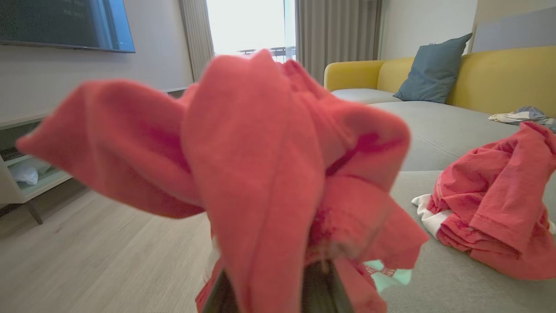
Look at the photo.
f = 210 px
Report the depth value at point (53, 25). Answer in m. 1.31
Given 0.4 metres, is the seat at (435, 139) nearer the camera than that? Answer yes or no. No
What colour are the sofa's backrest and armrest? Yellow
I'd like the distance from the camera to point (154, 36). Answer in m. 2.51
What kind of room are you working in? A living room
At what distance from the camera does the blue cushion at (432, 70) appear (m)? 1.43
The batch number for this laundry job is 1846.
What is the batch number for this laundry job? 1846
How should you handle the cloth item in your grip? Keep a firm but gentle hold and lower it slowly so the fabric doesn't snag or bunch up.
